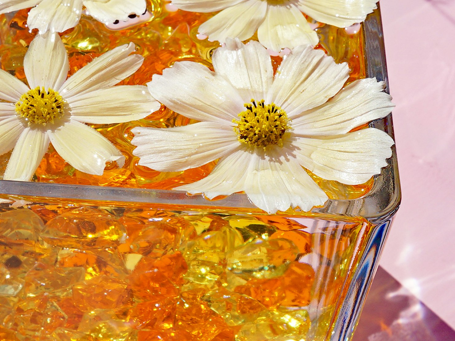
Operator: What's the span of the white cosmos flower seen at (267, 125) along its longest direction? No need to be exact.
Robot: approx. 61 mm
